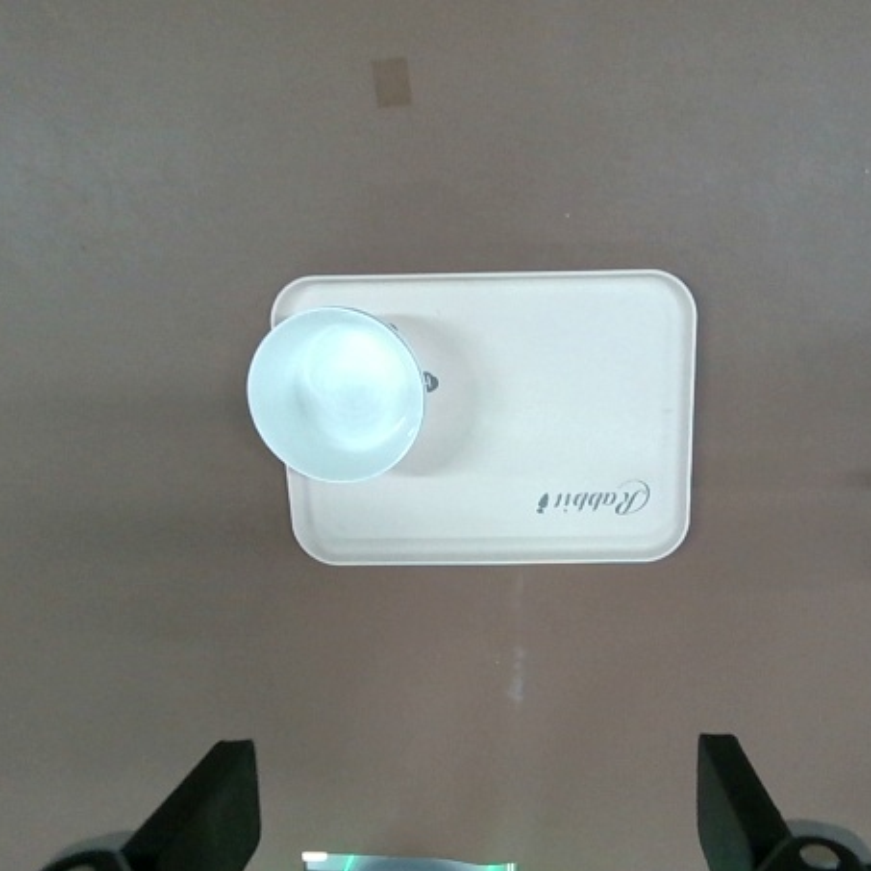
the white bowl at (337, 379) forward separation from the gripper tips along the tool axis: 38.4 cm
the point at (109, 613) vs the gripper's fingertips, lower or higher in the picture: higher
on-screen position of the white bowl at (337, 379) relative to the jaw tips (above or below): above
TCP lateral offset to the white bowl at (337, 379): 12.9 cm to the left
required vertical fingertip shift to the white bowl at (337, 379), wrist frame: 9.4 cm up
